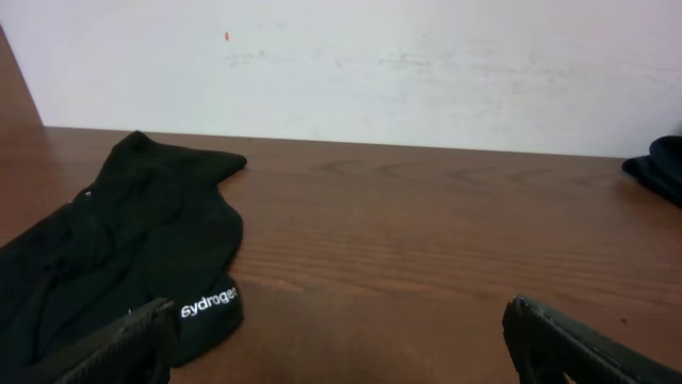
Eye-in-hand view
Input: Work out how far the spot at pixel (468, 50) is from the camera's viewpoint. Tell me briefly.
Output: 21.3 inches from the camera.
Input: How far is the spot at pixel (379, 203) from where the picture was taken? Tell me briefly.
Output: I'd say 17.9 inches.
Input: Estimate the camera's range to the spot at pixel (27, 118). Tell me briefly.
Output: 22.8 inches, roughly.
